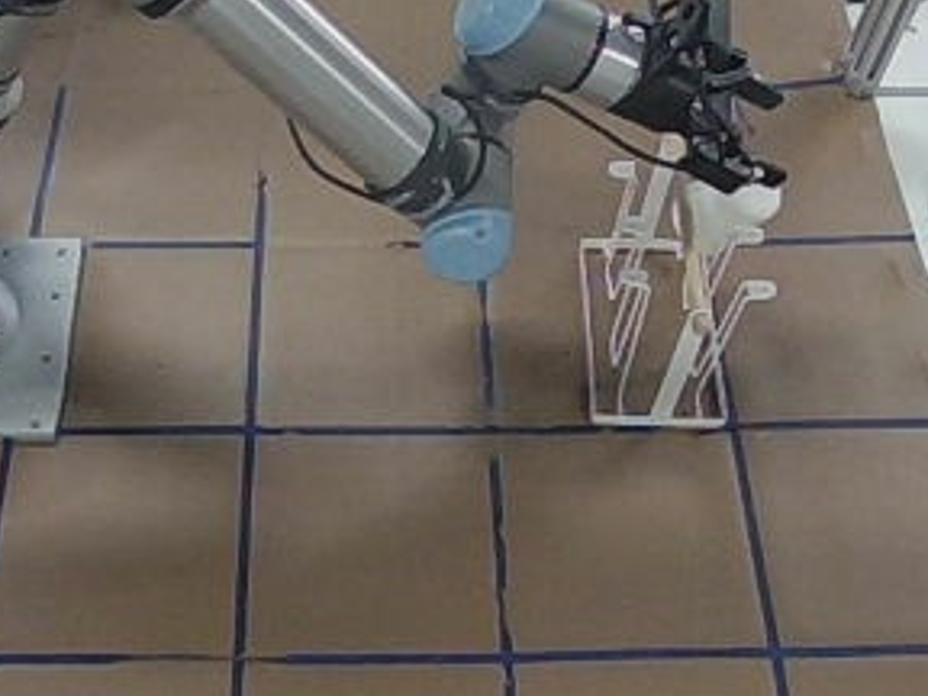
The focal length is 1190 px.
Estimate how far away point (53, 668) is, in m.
1.061
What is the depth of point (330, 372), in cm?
122.0
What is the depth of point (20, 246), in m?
1.285
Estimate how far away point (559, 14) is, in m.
0.974
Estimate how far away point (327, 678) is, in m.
1.055
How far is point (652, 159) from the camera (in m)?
1.138
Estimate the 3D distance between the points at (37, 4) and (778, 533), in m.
0.806
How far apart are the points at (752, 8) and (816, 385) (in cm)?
57.7
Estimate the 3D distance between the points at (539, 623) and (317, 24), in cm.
54.3
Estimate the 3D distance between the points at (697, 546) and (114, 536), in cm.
55.0
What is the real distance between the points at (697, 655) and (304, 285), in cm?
55.6
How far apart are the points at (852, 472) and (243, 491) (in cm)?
58.9
